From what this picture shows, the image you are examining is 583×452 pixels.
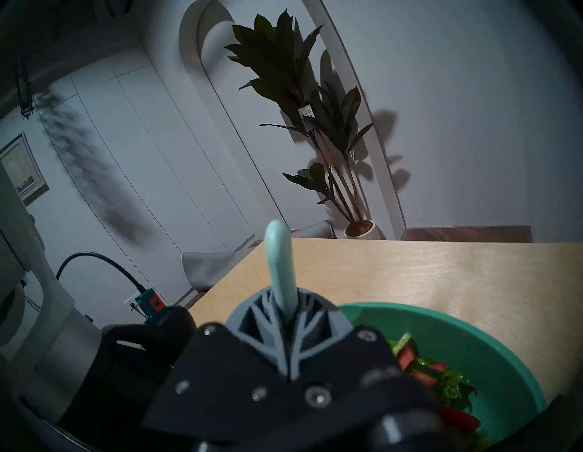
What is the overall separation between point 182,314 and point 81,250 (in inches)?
87.66

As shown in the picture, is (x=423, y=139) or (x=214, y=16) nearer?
(x=423, y=139)

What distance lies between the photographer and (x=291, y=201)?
2.229 metres

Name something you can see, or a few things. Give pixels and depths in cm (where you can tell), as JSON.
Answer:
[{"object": "salad", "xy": [426, 373], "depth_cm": 13.8}, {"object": "pale mint utensil", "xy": [279, 261]}]

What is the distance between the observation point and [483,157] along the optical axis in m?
1.014

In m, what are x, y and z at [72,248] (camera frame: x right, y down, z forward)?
(-1.805, 0.185, 1.554)

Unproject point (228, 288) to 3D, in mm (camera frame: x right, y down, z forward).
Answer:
(-129, 133, 465)

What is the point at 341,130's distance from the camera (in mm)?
1168

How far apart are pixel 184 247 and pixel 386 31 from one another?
2.356 m

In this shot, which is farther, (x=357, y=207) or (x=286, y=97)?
(x=357, y=207)

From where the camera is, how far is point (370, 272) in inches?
12.19

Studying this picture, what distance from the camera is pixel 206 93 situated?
1.918 m

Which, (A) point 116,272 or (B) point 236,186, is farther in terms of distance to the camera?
(B) point 236,186

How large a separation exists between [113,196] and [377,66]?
2.240 meters

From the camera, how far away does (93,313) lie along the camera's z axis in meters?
1.637

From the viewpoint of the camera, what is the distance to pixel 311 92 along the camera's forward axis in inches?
47.40

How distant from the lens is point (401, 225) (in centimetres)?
153.4

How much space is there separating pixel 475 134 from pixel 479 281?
3.956 ft
